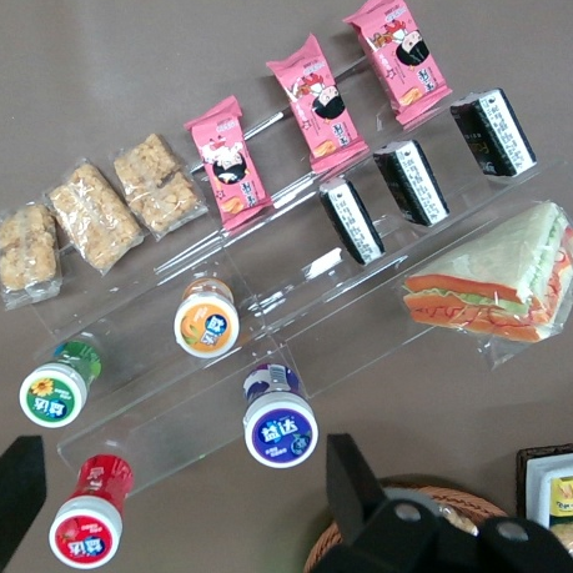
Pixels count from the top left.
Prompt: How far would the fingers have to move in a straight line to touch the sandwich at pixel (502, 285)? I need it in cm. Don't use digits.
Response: Twenty-seven centimetres.

